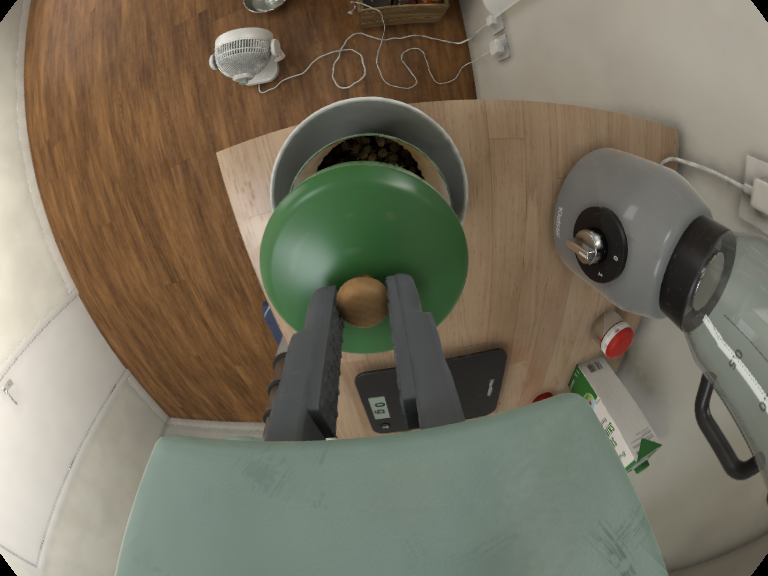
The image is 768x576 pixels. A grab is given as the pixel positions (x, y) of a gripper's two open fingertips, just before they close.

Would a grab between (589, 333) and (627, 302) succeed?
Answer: No

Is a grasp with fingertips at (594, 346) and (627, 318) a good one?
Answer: Yes

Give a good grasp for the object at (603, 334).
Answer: [[595, 351], [628, 315]]

